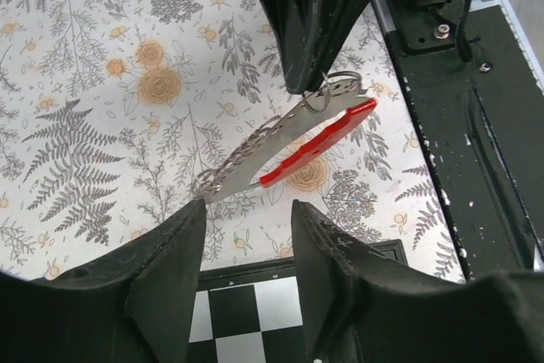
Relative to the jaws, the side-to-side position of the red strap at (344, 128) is 0.06m right.
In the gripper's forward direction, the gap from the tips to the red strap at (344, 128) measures 0.09m.
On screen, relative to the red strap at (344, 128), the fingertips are lower.
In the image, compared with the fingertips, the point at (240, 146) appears higher.
